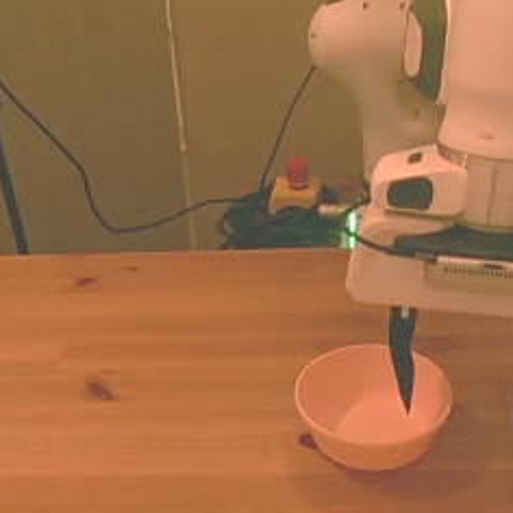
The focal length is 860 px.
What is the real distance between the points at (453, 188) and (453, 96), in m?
0.059
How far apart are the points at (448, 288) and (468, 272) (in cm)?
1.8
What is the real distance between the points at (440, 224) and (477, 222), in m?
0.029
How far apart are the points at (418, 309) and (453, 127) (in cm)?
14.4
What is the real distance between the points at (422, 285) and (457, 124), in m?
0.123
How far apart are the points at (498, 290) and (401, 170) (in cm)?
11.2
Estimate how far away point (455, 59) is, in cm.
55.0
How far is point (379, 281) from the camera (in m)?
0.636
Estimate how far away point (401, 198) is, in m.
0.590
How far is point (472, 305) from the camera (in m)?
0.629
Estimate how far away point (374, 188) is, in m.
0.593
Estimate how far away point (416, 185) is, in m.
0.583
